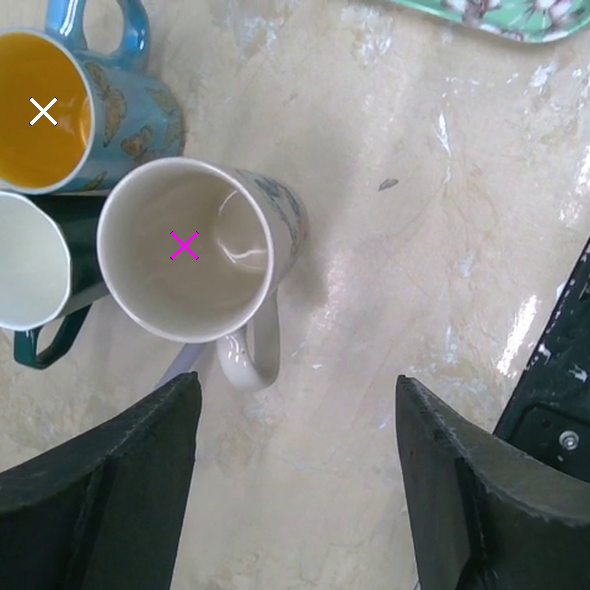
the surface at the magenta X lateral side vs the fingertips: Left.
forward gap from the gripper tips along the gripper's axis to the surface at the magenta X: 16.7 centimeters.
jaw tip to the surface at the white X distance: 27.6 centimeters.
